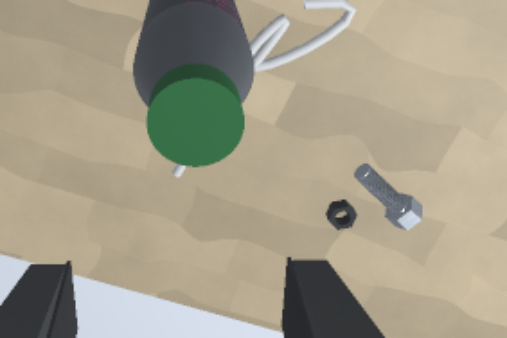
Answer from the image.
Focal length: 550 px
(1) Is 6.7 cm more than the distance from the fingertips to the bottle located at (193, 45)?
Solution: Nope
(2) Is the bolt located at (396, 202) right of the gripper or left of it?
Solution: Right, that's it.
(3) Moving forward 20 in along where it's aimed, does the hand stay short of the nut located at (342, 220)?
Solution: Nope
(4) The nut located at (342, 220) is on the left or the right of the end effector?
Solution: My answer: right.
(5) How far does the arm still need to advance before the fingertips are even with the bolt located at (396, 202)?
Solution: 0.200 m from the fingertips.
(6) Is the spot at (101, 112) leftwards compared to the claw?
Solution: Yep
